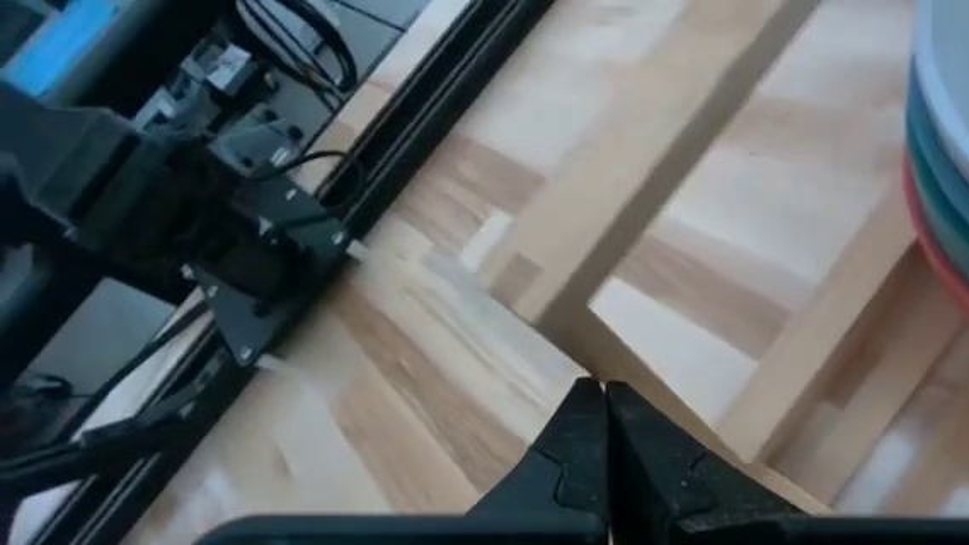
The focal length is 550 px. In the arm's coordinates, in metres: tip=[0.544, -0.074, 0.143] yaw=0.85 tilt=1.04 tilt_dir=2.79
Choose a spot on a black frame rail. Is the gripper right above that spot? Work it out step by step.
Black frame rail: at (409, 94)
Spot straight below the gripper: (775, 527)
Gap right in the picture ≈ -0.216 m
Gap up in the picture ≈ 0.365 m
Picture right, in the arm's axes = (cos(yaw), sin(yaw)) = (cos(0.85), sin(0.85)) = (0.660, 0.751)
Picture up, in the arm's axes = (-sin(yaw), cos(yaw)) = (-0.751, 0.660)
Move = gap right × picture right + gap up × picture up = -0.216 × (0.660, 0.751) + 0.365 × (-0.751, 0.660) = (-0.417, 0.079) m
Goal = tip + move = (0.544, -0.074) + (-0.417, 0.079) = (0.127, 0.005) m
Length of the move = √((-0.417)² + 0.079²) = 0.424 m
Lined up (within 0.02 m)? 0.424 ≥ 0.02, so no
